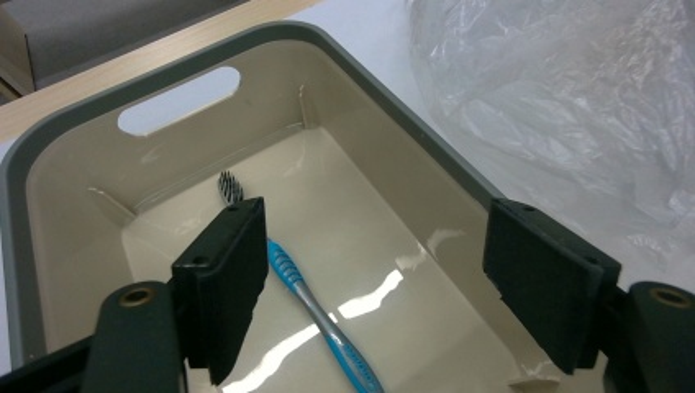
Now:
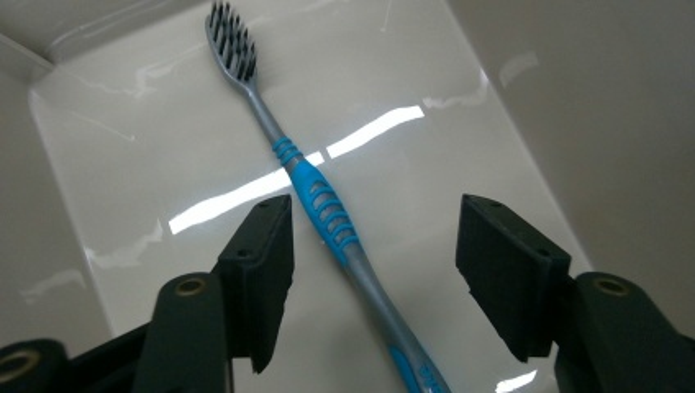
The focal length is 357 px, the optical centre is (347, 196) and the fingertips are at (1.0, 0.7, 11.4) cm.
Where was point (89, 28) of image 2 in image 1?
[156, 195]
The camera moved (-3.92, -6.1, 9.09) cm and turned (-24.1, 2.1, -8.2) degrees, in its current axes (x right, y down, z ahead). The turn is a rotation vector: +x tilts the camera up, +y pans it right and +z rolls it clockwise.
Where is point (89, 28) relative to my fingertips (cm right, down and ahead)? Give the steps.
In image 1: (156, 195)
Lens distortion: small
Corrected for the turn = (156, 195) rotated by (24.1, -2.1, 8.2) degrees = (129, 0)
Disparity in x = 129 - 89 = 40 px
Pixels from centre = 129 - 347 = -218 px
Depth = (focal length * move right - pixels from centre * move ahead) / disparity = (357 * (-3.92) - (-218) * 9.09) / 40 = (-1399.44 - (-1981.62)) / 40 = 582.18 / 40 = 14.6 cm
Right of the camera = (x - centre x) * depth / focal length = (89 - 347) * 14.6 / 357 = -10.6 cm
Down from the camera = (y - centre y) * depth / focal length = (28 - 196) * 14.6 / 357 = -6.9 cm
From the fingertips = (right, down, depth) - fingertips = (-10.6, -6.9, 14.6) - (1.0, 0.7, 11.4) = (-11.6, -7.6, 3.2) cm
Between the fingers? no
